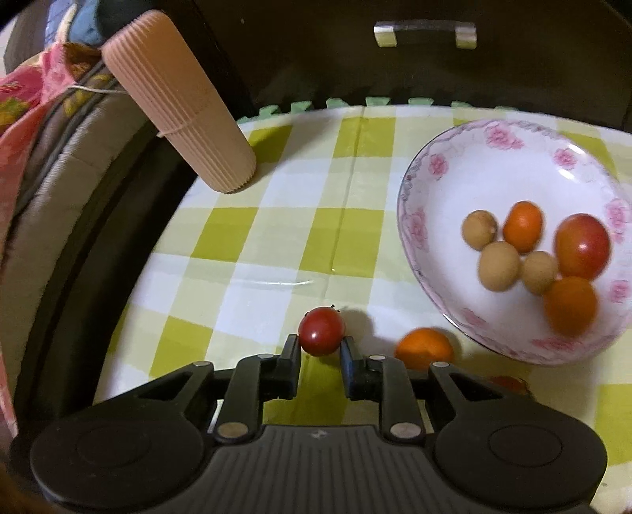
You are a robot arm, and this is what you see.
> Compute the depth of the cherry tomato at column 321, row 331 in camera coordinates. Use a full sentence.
The distance from the camera to the cherry tomato at column 321, row 331 is 0.136m.
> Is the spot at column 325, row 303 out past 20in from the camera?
no
